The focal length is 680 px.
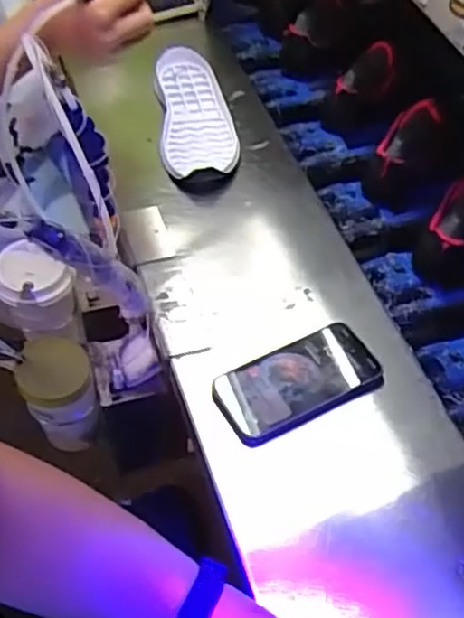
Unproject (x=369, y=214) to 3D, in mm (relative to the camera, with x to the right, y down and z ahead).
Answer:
(186, -125, 922)

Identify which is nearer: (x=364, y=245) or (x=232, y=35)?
(x=364, y=245)

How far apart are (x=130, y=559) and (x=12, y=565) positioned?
7.7cm

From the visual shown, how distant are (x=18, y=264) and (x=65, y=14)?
0.872ft

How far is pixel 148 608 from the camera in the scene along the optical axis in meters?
0.453

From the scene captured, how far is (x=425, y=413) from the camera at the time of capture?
2.171 ft

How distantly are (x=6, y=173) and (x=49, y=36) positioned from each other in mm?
212

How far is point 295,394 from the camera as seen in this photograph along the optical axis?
2.147ft

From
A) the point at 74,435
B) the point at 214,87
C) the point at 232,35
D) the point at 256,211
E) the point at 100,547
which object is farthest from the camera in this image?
the point at 232,35

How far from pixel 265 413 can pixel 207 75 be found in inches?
22.84

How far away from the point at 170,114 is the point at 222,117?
72 millimetres

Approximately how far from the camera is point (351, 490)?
126.2 cm

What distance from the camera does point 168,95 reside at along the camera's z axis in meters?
1.014

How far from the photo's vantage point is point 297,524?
1.285 meters

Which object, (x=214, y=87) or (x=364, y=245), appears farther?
(x=214, y=87)

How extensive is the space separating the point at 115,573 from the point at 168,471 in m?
0.384

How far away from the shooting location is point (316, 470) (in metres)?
1.289

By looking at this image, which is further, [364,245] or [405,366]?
[364,245]

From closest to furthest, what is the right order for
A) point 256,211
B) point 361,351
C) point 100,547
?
point 100,547, point 361,351, point 256,211

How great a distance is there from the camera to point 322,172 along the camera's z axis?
99.2 cm

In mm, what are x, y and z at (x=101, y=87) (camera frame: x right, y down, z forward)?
(-216, -369, 1217)

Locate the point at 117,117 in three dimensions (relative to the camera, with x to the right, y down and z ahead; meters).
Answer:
(-0.192, -0.321, 1.219)

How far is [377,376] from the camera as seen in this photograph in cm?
67.5
